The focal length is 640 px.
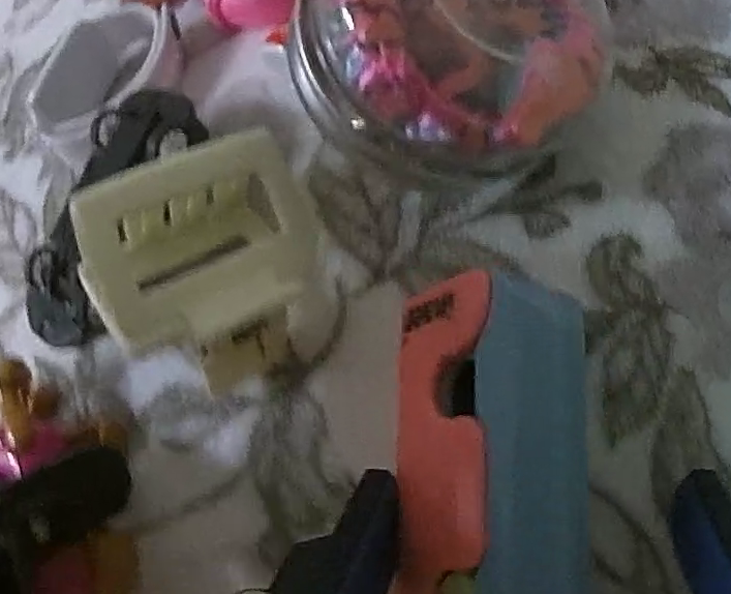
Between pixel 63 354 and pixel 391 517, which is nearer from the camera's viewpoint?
pixel 391 517

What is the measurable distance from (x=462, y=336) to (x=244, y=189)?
0.220ft

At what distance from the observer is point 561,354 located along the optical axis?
10.7 cm

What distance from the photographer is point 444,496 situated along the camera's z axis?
102mm

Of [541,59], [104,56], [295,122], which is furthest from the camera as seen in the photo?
[104,56]

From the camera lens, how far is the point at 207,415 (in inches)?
6.03

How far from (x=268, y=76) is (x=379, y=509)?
13.7cm

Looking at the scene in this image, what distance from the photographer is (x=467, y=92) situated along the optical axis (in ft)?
0.37

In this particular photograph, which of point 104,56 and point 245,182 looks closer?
point 245,182

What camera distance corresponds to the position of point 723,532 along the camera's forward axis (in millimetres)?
79

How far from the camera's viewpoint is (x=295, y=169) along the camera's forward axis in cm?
16.9

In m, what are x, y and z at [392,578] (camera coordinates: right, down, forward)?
(0.003, 0.049, 0.105)

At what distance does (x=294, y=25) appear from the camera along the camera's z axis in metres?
0.12

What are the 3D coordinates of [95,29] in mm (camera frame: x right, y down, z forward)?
(-101, -92, 198)

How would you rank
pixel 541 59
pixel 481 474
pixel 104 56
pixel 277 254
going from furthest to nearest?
pixel 104 56, pixel 277 254, pixel 541 59, pixel 481 474

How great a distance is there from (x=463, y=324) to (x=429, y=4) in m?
0.06

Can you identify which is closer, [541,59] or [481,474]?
[481,474]

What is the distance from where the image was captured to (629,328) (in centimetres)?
12.4

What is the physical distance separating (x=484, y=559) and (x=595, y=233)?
7.6 centimetres

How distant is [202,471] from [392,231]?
7.4cm

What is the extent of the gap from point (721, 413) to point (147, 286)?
0.392 ft

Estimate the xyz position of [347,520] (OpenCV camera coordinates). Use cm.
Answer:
(-0.4, 3.6, 10.0)

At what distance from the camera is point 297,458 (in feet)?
0.46
